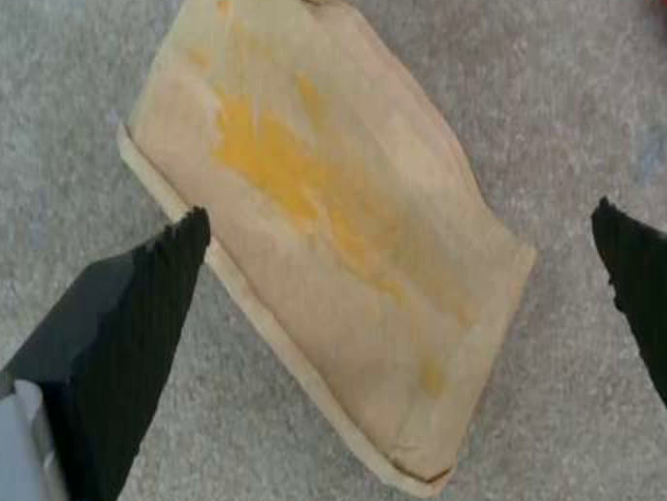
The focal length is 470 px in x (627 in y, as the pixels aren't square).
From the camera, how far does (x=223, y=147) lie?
17.3 centimetres

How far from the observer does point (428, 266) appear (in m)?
0.15

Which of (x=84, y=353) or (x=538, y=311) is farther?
(x=538, y=311)

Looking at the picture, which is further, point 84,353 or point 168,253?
point 168,253

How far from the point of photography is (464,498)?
0.21 meters

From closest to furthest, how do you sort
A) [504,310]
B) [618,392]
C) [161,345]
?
[161,345], [504,310], [618,392]

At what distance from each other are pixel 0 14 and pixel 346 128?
246 mm

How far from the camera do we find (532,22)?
9.72 inches

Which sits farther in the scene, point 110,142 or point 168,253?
point 110,142

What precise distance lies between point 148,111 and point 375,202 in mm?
90

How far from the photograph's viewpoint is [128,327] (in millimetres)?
88

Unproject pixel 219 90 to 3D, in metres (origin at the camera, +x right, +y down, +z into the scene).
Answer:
(-0.041, -0.043, 0.172)

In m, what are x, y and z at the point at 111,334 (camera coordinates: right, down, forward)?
(-0.037, 0.010, 0.083)

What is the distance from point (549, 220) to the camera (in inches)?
8.98

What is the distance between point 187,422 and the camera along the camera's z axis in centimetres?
23.3

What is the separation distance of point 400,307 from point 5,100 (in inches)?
9.76

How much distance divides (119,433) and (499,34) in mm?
235

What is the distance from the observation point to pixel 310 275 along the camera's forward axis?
6.43 inches

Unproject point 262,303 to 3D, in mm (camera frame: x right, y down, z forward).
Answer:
(-24, 13, 166)

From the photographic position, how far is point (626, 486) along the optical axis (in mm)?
207

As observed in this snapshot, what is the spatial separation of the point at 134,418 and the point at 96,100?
0.21 meters

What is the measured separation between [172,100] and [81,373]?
0.12 m

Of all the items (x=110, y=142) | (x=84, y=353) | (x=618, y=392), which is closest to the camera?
(x=84, y=353)
